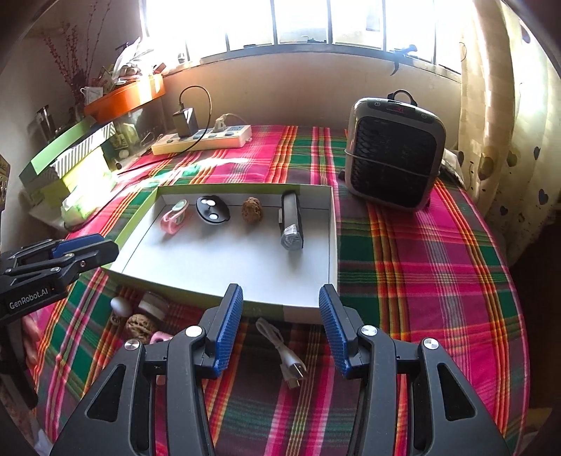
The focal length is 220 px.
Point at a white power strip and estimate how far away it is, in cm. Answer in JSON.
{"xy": [234, 136], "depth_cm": 39.5}
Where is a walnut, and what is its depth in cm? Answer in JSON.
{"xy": [252, 209], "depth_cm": 22.8}
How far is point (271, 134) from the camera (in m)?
0.45
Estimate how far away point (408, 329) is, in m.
0.15
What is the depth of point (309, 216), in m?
0.25
